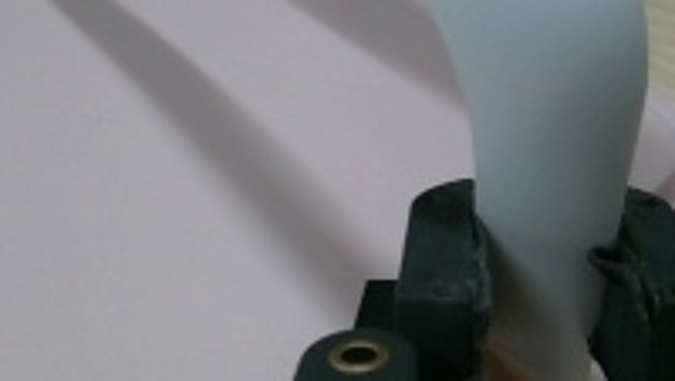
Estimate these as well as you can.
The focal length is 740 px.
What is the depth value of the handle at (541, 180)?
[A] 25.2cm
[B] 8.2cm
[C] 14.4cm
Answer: B
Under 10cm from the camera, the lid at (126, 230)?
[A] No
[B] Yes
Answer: A
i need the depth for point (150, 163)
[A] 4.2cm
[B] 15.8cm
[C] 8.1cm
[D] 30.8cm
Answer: B
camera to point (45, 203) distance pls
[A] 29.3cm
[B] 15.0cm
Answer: B
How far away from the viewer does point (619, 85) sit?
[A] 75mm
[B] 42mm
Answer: A
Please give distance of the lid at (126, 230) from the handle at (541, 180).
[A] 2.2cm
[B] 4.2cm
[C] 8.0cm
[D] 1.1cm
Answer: C
